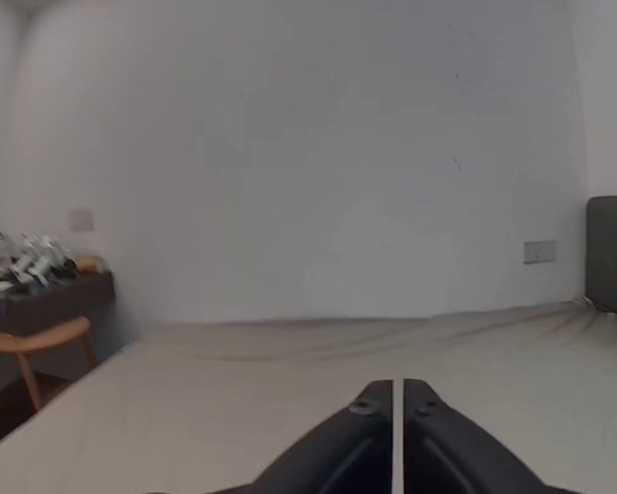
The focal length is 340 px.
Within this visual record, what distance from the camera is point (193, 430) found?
729 mm

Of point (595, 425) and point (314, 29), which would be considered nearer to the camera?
point (595, 425)

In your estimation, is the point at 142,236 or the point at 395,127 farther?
the point at 142,236

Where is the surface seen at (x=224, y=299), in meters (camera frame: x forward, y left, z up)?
(1.485, 0.377, -0.229)

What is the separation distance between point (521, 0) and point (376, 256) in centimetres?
145.6

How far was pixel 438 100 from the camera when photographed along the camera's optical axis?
1269 mm

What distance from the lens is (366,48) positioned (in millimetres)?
1283

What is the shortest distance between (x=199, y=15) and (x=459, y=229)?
1.56 metres

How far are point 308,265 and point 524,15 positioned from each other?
156.8 cm

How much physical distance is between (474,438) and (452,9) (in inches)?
67.02

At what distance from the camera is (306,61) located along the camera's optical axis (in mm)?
1322

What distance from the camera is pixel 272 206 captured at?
1.41 meters

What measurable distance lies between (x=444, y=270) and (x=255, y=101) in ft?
3.52

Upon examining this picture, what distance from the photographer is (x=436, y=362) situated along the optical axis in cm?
96.0

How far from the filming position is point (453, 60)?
1237 millimetres

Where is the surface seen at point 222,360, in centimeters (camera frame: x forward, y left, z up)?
(112.5, 30.7, -38.0)

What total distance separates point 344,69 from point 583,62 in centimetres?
116.9

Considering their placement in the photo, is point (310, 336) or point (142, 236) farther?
point (142, 236)

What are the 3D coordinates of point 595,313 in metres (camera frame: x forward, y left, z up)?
(1.063, -1.180, -0.303)

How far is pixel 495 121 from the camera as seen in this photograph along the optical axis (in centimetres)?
124.2

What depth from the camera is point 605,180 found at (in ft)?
3.51
